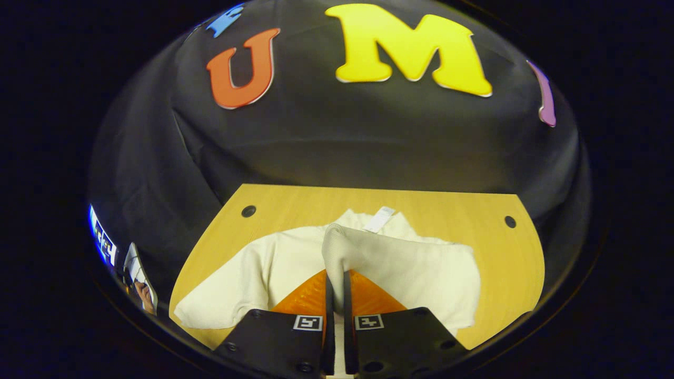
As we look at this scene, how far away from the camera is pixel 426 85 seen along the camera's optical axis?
0.894ft

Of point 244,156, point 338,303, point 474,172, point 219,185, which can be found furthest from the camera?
point 219,185

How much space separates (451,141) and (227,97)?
70.8 centimetres

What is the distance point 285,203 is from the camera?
0.548m

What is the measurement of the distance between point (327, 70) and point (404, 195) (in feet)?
1.522

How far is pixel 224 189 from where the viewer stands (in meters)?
0.732

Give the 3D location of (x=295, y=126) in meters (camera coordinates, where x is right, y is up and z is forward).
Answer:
(-0.123, 0.220, 0.437)

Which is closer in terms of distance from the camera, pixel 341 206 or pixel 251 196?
pixel 341 206

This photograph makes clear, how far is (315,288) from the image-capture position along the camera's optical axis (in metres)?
0.106

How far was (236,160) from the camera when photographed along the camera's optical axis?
1.940ft

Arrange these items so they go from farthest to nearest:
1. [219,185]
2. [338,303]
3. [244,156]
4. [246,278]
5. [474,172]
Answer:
[219,185], [244,156], [474,172], [246,278], [338,303]

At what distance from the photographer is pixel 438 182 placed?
0.475 metres

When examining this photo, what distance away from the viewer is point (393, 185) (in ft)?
1.718

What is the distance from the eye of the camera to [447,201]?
461 mm

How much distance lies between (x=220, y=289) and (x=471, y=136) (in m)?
0.810

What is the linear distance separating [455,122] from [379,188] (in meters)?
0.337

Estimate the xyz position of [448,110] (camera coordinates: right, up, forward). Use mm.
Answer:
(271, 231, 302)

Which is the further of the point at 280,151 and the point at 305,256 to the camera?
the point at 280,151

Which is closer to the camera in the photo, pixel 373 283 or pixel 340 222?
pixel 373 283

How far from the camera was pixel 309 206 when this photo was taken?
0.526 meters

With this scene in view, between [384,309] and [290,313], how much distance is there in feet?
0.179

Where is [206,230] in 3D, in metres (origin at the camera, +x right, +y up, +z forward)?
(-0.493, -0.158, 0.476)

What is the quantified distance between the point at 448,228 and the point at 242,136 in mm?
736
